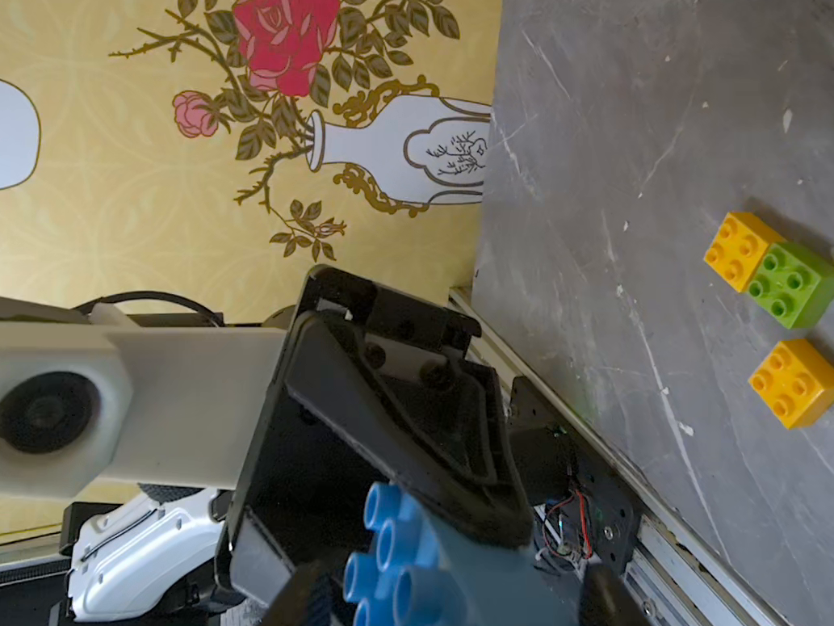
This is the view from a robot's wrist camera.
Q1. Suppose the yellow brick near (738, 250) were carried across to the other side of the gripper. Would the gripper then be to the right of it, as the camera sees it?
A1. Yes

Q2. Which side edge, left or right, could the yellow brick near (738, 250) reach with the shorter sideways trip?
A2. Right

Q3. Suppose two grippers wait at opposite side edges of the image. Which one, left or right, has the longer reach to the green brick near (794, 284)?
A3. Left

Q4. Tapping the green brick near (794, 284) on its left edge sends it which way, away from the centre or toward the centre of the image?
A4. Away from the centre

